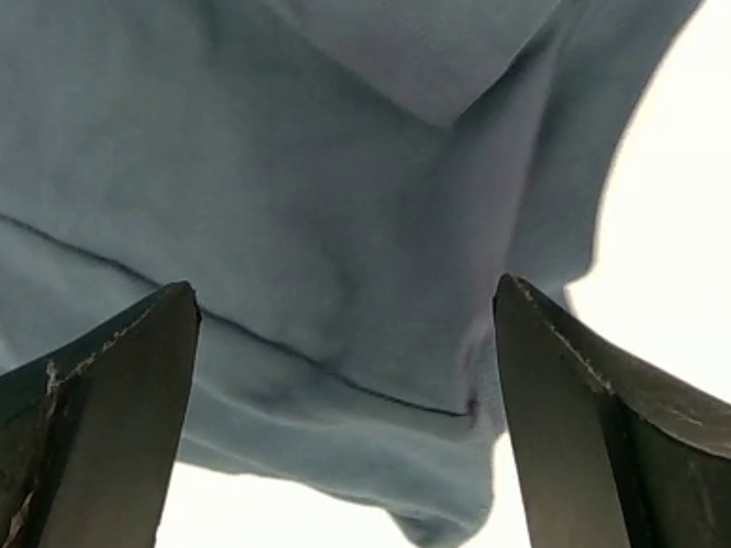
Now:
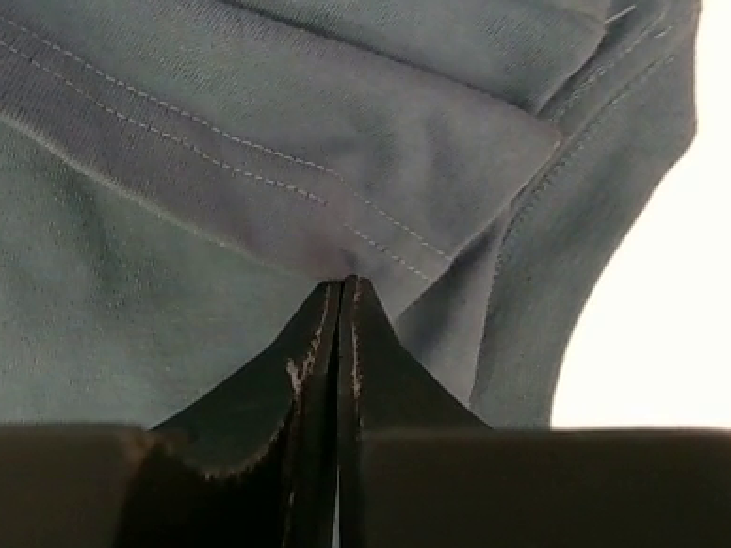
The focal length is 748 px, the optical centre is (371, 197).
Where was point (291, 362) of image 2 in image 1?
on the gripper
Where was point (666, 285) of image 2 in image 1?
[721, 103]
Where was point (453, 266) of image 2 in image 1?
[514, 65]
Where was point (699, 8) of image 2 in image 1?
out of view
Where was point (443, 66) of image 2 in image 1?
out of view
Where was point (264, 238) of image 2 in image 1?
[348, 10]
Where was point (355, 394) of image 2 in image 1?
on the gripper
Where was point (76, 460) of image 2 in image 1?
on the gripper
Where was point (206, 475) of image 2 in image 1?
on the gripper
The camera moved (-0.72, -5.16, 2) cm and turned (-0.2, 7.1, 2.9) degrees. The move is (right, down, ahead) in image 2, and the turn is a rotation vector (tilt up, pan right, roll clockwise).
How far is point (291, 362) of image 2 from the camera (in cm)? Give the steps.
In image 1: it moves with the camera, so can't triangulate
Estimated depth ~ 9.9 cm
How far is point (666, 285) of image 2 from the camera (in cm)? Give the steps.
In image 1: (721, 103)
Lens distortion: small
With the camera's turn undone = (721, 103) rotated by (0.2, -7.1, -2.9) degrees = (609, 90)
Disparity in y = 90 - 285 = -195 px
Pixels from centre = 90 - 197 = -107 px
Depth = (focal length * move down - pixels from centre * move ahead) / disparity = (748 * (-5.16) - (-107) * 2) / (-195) = (-3859.68 - (-214)) / (-195) = -3645.68 / (-195) = 18.7 cm
